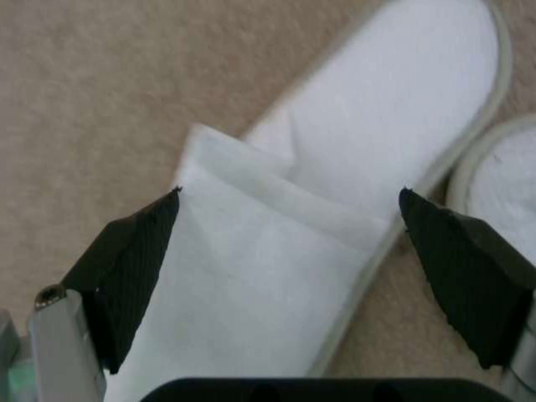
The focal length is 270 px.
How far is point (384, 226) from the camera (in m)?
0.140
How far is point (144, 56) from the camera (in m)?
0.187
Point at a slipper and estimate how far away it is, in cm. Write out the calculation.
Location: (287, 225)
Endpoints: (192, 132), (382, 257)
Size in the image = sqrt((382 - 192)^2 + (257 - 132)^2) = 227 px
Actual size: about 12.3 cm
Depth = focal length * actual size / size in the image = 270 * 12.3 / 227 = 14.6 cm
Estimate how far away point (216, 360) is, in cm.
14.1
